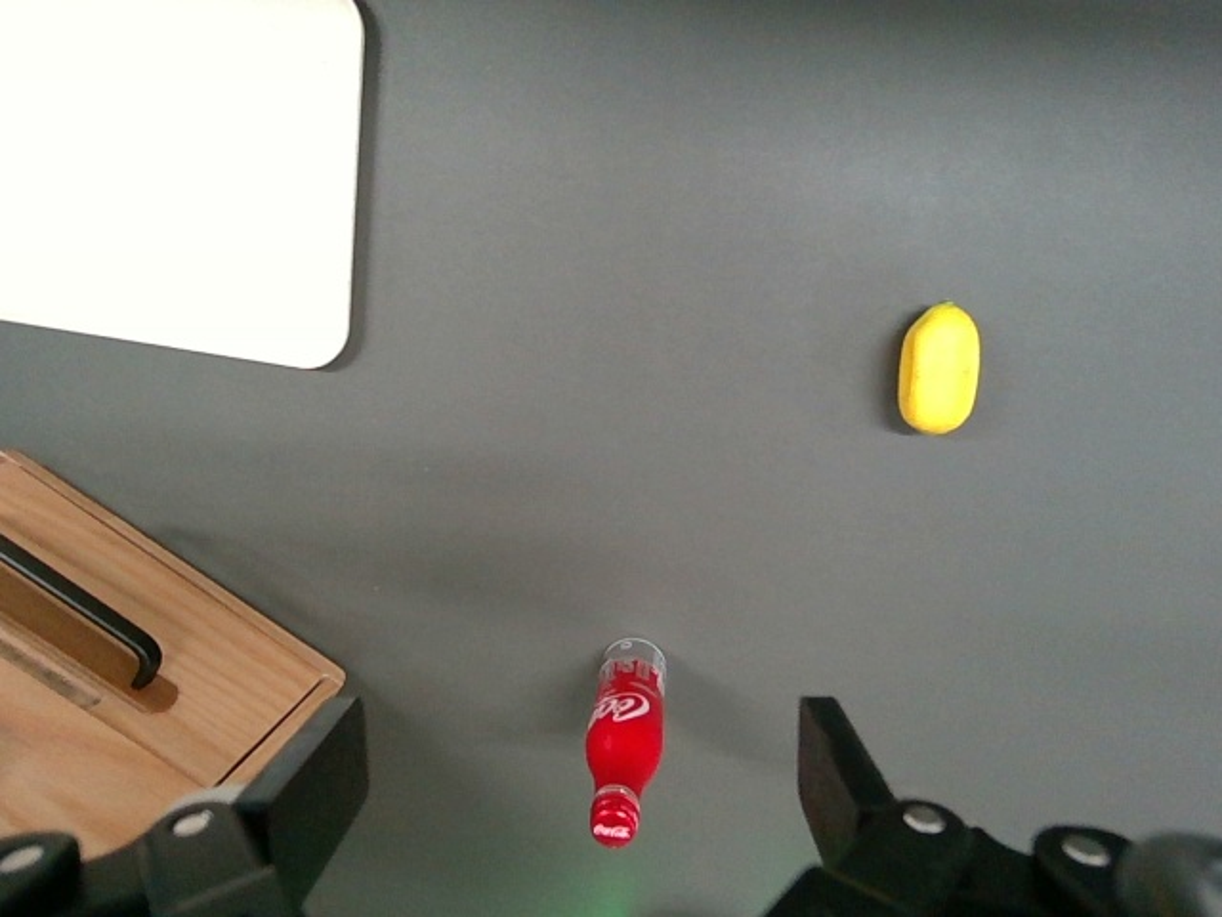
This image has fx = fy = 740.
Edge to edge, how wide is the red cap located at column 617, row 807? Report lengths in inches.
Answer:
It measures about 1 in.
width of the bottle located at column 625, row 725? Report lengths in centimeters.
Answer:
The bottle located at column 625, row 725: about 5 cm.
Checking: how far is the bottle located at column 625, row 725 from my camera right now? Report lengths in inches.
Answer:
19 in or so.
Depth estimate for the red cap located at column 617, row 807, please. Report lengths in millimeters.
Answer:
It's about 427 mm away.
